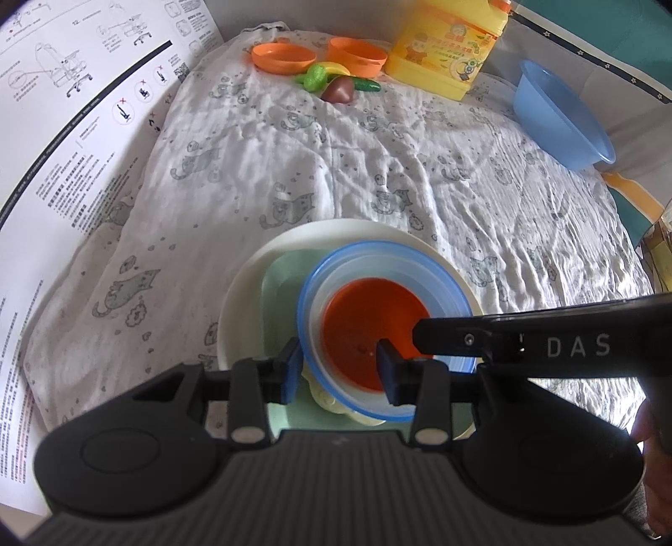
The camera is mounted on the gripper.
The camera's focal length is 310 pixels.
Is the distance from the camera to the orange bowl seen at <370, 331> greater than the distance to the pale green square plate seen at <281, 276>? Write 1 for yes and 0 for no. 0
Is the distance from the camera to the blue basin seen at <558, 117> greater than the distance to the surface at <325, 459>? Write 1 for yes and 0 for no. 1
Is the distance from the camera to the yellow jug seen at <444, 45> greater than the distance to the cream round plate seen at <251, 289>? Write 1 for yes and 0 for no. 1
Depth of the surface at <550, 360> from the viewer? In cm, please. Roughly 7.6 cm from the viewpoint.
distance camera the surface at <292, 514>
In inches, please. 1.5 in.
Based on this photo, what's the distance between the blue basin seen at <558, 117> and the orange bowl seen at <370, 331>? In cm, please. Approximately 51.1 cm.
